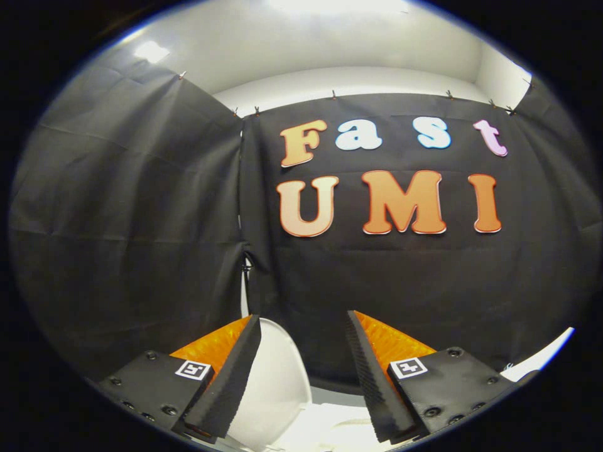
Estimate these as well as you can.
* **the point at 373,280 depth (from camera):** 87.5 centimeters
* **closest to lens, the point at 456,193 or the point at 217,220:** the point at 456,193
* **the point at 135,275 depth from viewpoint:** 56.5 centimeters
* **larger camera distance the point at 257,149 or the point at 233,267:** the point at 257,149
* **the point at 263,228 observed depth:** 119.5 centimeters
